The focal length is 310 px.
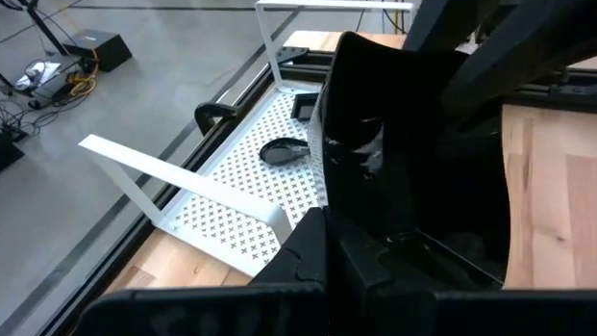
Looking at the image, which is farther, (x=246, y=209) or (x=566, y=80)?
(x=566, y=80)

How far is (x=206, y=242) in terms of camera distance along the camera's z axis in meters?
0.371

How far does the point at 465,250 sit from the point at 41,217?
2193mm

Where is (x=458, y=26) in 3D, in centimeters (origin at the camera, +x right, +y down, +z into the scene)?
(6.4, -5.7, 12.3)

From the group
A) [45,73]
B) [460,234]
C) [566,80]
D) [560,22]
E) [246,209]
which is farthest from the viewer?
[45,73]

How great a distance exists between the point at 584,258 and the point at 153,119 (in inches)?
90.65

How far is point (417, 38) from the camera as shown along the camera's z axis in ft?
0.376

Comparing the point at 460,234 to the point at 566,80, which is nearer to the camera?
the point at 460,234

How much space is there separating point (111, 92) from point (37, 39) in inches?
60.01

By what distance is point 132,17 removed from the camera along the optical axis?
355.7 cm

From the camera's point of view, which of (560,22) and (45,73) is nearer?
(560,22)

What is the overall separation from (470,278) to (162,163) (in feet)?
0.732

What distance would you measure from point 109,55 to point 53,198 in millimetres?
1521

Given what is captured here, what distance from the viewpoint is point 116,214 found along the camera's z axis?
1.624 m

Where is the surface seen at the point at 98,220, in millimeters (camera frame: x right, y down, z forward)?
(-1044, 276, 1618)

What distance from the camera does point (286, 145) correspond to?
0.444m

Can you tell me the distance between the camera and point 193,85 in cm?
236.6

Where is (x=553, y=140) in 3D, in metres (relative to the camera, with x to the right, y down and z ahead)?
(0.317, -0.035, 0.382)

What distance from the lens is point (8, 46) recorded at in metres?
3.214

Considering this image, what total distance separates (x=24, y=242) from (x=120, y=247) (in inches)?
69.37

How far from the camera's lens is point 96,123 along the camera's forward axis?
2.265m

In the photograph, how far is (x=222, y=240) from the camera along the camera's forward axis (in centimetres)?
37.2

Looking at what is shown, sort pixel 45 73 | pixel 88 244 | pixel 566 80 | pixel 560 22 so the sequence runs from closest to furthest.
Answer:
pixel 560 22
pixel 566 80
pixel 88 244
pixel 45 73
